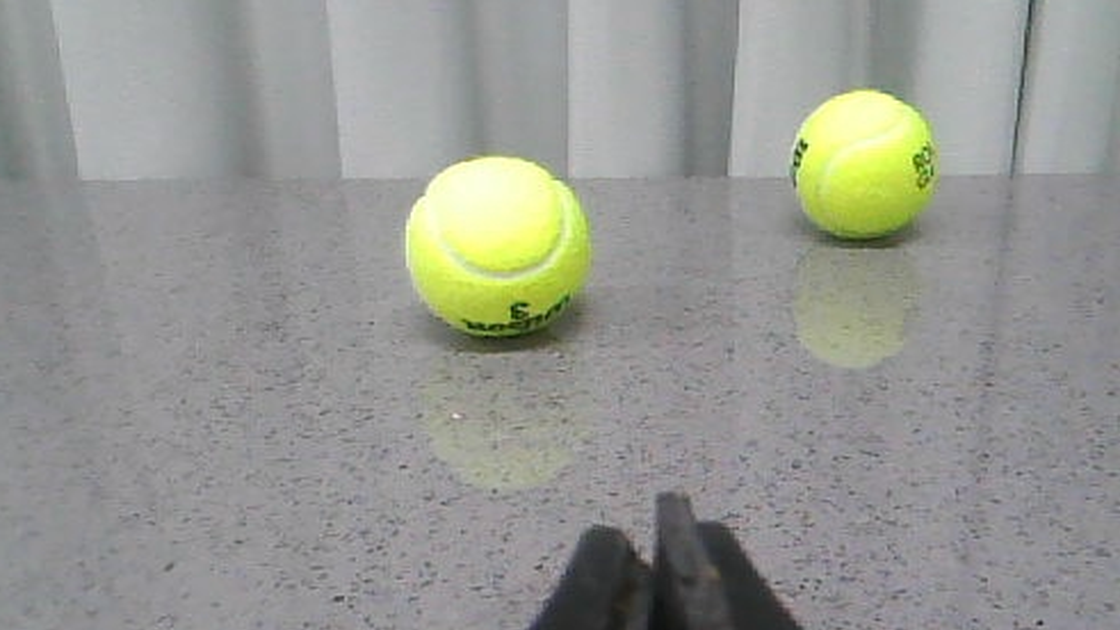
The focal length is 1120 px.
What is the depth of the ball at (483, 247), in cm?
41.8
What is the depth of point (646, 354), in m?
0.42
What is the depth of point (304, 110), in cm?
66.5
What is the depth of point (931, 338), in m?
0.43
